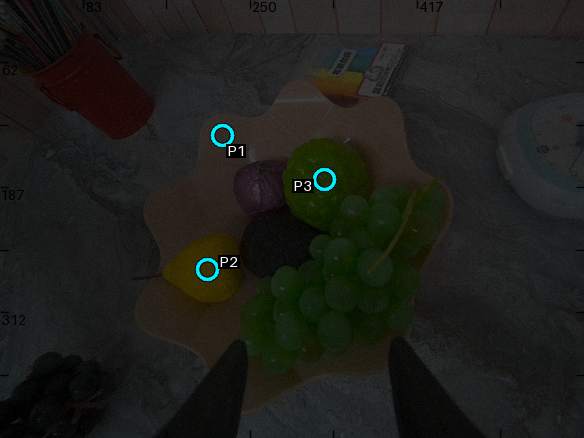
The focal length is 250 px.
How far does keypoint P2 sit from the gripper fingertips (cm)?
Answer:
12.4cm
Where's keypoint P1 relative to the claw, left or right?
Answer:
left
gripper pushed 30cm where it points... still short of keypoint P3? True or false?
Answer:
false
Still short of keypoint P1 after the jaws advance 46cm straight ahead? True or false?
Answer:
false
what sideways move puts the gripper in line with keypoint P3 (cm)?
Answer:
0.9cm to the right
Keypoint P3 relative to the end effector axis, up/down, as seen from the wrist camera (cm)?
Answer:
2.1cm up
